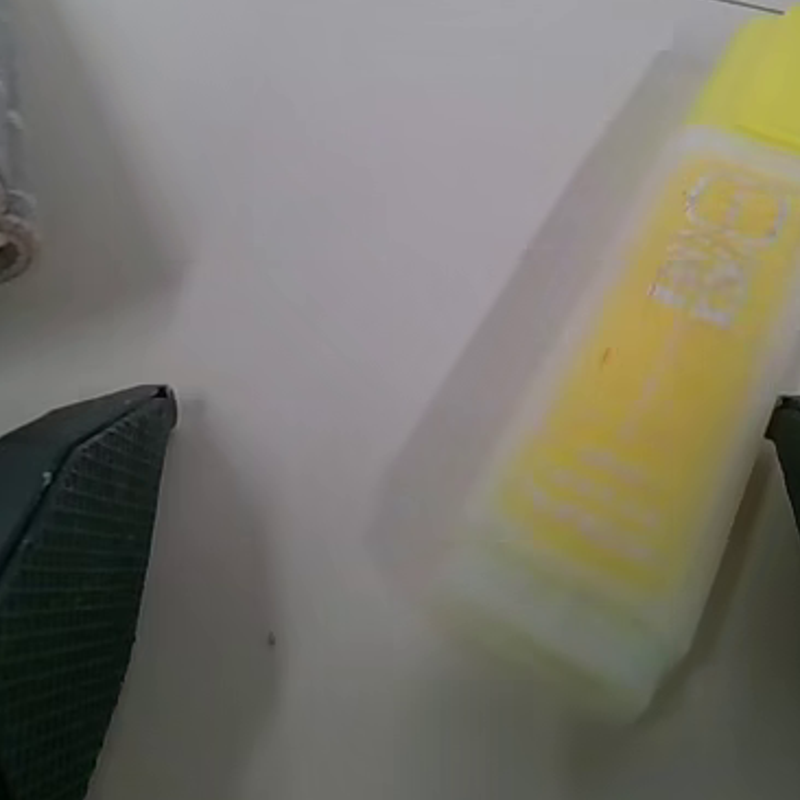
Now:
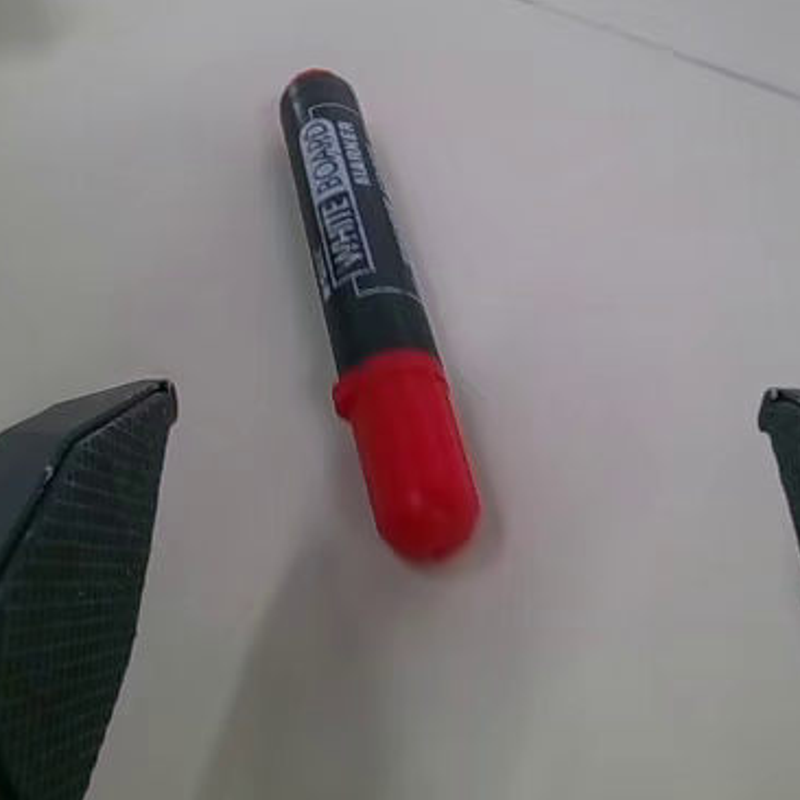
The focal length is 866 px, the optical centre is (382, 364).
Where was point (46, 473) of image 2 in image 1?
on the gripper
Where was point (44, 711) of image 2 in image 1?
on the gripper
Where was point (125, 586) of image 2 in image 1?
on the gripper
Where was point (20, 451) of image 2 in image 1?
on the gripper
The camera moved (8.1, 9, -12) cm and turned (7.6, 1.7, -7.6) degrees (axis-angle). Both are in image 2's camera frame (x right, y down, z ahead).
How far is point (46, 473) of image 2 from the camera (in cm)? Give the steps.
In image 1: it moves with the camera, so can't triangulate
Depth ≈ 7.0 cm
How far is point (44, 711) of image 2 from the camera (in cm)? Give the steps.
In image 1: it moves with the camera, so can't triangulate
Depth ≈ 6.5 cm
